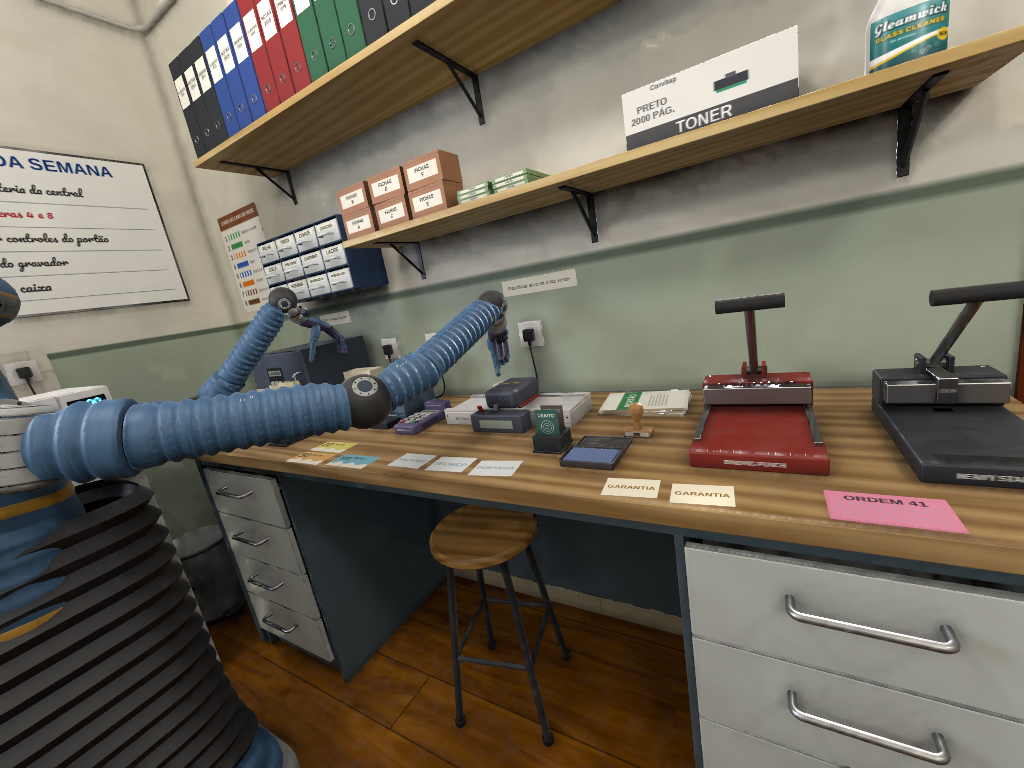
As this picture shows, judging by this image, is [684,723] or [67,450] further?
[684,723]

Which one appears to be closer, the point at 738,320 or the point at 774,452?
the point at 774,452

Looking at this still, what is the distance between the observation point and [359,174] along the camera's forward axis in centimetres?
153.5

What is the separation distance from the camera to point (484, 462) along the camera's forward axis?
36.02 inches

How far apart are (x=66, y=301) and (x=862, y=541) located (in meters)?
2.559

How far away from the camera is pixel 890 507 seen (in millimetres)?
542

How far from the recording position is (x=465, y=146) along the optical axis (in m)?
1.299

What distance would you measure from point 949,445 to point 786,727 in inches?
19.54

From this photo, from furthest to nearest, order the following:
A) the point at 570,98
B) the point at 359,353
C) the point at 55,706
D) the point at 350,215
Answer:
1. the point at 359,353
2. the point at 350,215
3. the point at 570,98
4. the point at 55,706

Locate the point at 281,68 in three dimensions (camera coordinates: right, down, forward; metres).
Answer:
(-0.662, -0.906, 1.200)

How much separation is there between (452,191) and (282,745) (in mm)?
1577

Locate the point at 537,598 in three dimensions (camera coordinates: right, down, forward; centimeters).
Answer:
(10.2, 86.2, 167.8)

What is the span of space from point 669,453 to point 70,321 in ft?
7.567

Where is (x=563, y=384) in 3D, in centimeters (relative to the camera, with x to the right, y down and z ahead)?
(16.8, 0.2, 136.4)

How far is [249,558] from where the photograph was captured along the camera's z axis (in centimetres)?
150.3

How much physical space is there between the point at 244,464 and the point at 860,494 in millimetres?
1488

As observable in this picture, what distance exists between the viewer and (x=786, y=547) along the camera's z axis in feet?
1.953

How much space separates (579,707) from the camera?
1227 mm

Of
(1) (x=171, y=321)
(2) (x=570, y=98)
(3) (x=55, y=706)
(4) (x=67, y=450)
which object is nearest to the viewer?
(4) (x=67, y=450)

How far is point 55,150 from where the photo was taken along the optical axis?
1.671 m

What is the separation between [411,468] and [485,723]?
864 mm

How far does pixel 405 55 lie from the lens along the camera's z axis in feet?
3.484
